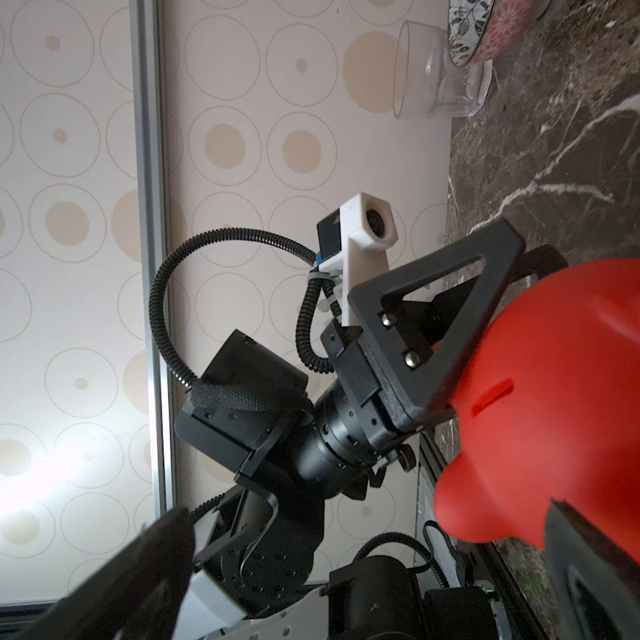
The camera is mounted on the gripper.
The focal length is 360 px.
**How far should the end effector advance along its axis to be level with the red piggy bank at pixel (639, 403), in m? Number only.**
0.013

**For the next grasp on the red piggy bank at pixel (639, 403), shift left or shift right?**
right

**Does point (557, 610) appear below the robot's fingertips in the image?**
yes

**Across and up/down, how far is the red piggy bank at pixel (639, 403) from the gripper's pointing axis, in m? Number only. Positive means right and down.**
0.070, -0.027

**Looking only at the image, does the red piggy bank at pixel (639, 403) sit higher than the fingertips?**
yes

